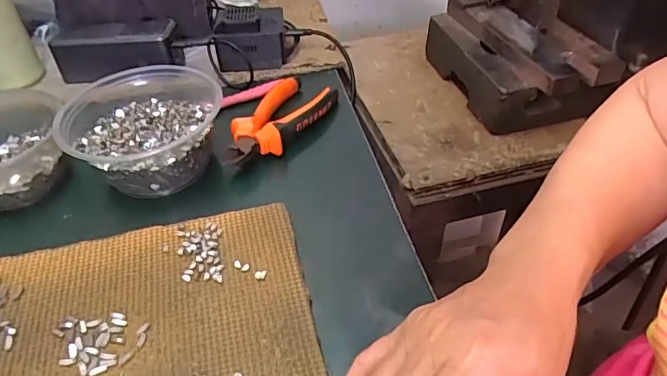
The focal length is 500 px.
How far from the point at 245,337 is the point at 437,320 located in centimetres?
13.2

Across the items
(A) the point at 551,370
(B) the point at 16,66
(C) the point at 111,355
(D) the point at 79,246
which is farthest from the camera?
(B) the point at 16,66

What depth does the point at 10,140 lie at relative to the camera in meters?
0.466

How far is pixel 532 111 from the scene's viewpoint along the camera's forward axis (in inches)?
19.57

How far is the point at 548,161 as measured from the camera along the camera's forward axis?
18.79 inches

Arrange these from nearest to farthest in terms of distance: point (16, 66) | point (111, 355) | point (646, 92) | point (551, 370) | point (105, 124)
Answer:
1. point (551, 370)
2. point (111, 355)
3. point (646, 92)
4. point (105, 124)
5. point (16, 66)

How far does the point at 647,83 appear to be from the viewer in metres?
0.348

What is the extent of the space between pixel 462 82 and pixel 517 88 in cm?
8.5

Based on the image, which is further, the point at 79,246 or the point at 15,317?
the point at 79,246

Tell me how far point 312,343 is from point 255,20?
0.360 m

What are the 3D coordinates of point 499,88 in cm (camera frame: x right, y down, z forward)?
(15.7, -9.5, 47.3)

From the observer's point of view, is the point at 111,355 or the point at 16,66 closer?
the point at 111,355

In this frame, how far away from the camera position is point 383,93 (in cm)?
56.9

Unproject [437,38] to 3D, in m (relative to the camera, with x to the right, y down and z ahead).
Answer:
(0.119, -0.171, 0.572)

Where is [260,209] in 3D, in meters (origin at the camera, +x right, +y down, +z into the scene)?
(-0.059, 0.017, 0.400)

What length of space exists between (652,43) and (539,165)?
0.198 meters

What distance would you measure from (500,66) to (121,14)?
0.424 metres

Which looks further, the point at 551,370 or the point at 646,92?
the point at 646,92

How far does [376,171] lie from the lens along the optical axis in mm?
448

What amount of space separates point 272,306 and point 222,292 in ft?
0.123

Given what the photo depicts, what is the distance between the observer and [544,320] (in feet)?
0.775

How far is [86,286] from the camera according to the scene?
35.1 cm

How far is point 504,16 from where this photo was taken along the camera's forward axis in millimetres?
535
